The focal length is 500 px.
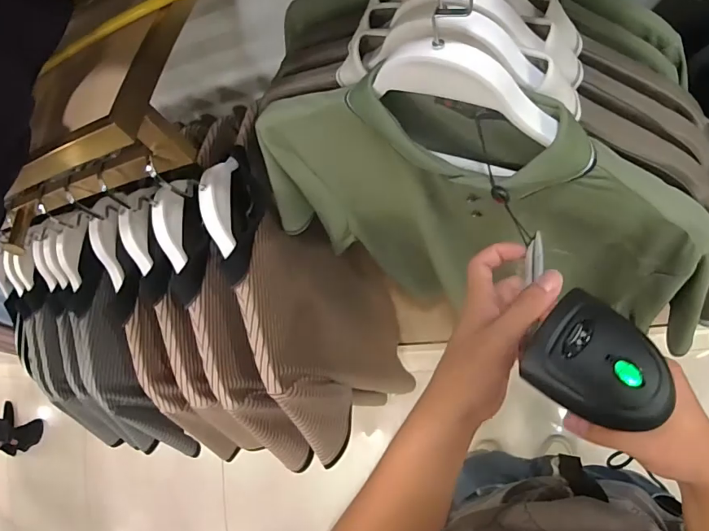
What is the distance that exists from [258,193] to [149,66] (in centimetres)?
25.2

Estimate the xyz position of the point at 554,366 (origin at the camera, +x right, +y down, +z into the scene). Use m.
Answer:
(0.108, 0.055, 0.252)

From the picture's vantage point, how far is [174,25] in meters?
0.426

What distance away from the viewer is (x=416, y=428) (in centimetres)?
33.9

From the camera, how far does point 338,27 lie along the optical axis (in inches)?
18.79

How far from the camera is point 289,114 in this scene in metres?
0.446

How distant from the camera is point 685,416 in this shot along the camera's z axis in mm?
249

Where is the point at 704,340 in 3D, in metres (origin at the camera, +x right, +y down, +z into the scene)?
(1.023, 0.214, 1.198)

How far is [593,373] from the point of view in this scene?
0.791ft

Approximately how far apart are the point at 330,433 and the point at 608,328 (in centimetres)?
53.7

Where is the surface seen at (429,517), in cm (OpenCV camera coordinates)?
(5.0, 19.2, 34.3)

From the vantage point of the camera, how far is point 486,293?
0.355 meters

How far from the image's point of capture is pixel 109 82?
0.397 metres

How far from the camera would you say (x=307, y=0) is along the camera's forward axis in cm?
52.5
